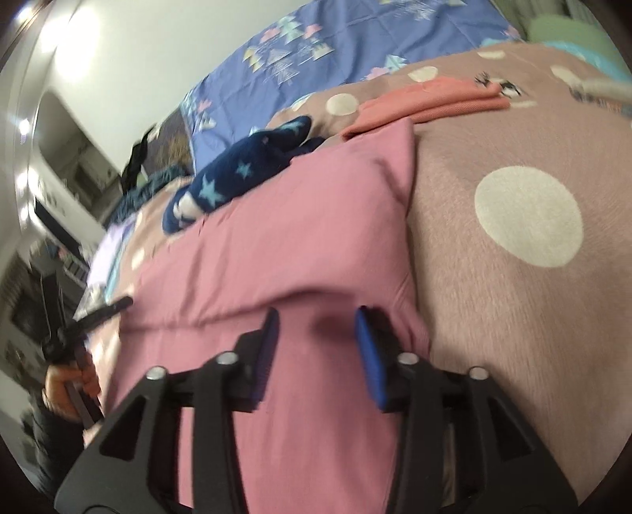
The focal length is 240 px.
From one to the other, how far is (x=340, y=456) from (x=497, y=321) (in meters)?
0.086

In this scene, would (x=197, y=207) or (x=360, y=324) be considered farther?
(x=197, y=207)

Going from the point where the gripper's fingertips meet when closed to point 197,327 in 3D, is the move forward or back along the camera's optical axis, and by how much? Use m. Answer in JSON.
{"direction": "forward", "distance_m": 0.058}

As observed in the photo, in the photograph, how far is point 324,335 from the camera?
11.9 cm

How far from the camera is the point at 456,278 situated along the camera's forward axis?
3.61 inches

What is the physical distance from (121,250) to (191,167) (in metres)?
0.547

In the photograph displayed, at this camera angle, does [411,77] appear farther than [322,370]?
Yes

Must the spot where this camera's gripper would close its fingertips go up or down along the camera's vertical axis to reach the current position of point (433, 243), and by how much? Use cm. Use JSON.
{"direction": "up", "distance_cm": 4.0}

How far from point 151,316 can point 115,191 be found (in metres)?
3.919

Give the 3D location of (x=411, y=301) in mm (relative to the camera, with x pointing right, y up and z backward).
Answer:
(42, -23, -100)

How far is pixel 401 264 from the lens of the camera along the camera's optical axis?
0.112m

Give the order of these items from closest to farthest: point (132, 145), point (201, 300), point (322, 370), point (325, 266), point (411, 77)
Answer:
point (322, 370) → point (325, 266) → point (201, 300) → point (411, 77) → point (132, 145)

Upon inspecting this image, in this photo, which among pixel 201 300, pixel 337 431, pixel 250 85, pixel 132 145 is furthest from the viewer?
pixel 132 145

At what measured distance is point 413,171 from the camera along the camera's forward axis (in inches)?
5.72

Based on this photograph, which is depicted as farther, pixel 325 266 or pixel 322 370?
pixel 325 266

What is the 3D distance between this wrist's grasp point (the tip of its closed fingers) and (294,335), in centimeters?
1.8

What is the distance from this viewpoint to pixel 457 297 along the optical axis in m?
0.089

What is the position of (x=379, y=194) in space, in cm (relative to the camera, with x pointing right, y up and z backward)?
(3.8, 3.3, -13.9)

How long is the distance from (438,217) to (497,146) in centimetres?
8.3

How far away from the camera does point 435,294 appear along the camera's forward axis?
9.5 cm

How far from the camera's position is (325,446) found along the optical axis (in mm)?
82

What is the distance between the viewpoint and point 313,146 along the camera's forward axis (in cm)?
39.4

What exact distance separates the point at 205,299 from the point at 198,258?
0.068 m

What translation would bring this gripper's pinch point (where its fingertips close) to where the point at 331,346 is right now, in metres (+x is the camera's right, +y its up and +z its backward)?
(0.006, -0.011, 0.016)

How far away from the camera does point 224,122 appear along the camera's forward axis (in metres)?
0.894

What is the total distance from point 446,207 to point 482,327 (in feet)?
0.213

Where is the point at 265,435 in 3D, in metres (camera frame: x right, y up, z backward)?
(-0.027, -0.098, -0.098)
